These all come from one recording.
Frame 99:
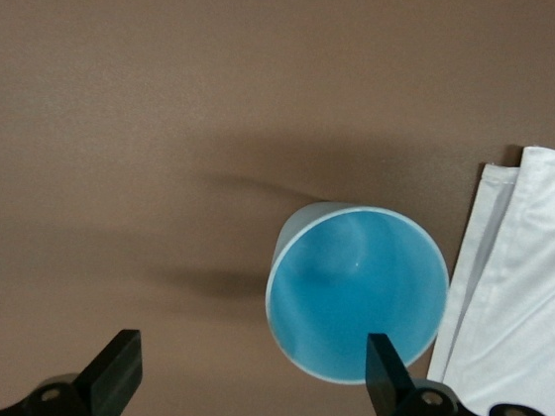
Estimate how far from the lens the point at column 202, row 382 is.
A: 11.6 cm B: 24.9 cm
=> B
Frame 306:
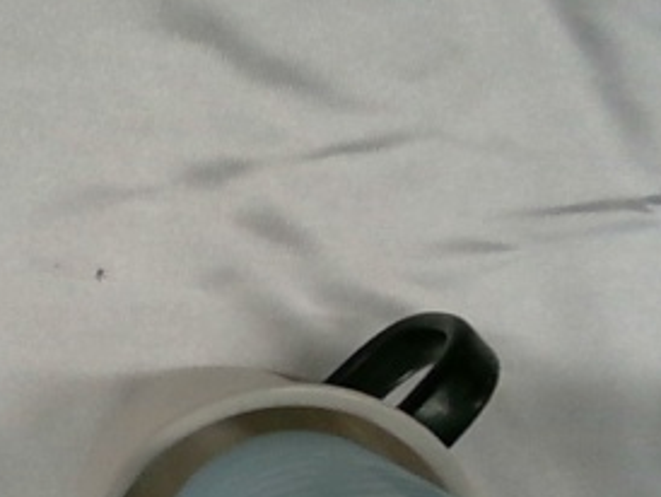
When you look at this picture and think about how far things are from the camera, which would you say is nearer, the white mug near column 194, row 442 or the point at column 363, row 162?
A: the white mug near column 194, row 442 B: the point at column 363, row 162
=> A
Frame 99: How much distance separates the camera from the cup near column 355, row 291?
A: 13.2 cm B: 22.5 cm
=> B
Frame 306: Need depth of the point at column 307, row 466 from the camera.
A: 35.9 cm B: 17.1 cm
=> B
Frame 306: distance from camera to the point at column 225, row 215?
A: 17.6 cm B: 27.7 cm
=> B
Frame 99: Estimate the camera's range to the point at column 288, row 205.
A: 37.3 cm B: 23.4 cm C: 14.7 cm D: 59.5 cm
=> B
